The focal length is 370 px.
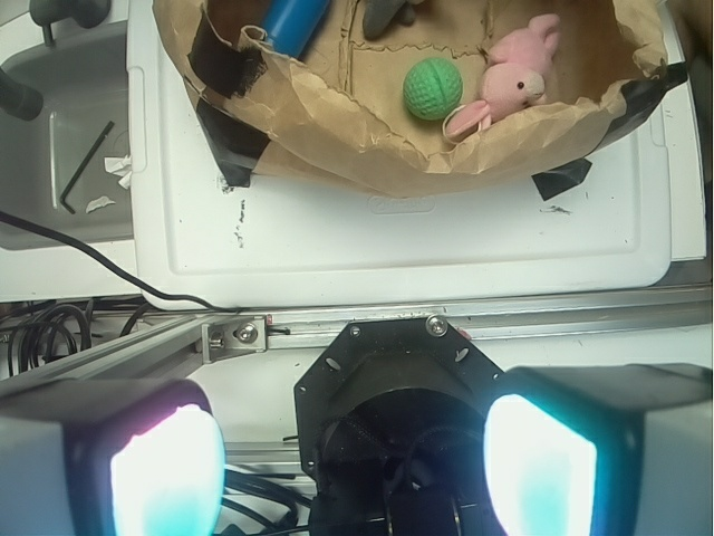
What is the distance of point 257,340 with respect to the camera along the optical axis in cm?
28.3

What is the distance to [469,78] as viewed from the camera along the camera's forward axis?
0.263 m

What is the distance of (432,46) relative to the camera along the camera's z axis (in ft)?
0.881

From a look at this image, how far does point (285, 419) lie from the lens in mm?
299

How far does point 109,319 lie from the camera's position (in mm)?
317

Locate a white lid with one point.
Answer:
(389, 241)

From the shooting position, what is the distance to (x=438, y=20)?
26.4cm

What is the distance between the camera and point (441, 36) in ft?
0.875

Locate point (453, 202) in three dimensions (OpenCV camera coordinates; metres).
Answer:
(0.087, -0.054, 0.279)

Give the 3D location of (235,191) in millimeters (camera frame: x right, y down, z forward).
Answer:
(-82, -64, 290)

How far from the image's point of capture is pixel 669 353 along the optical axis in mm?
275
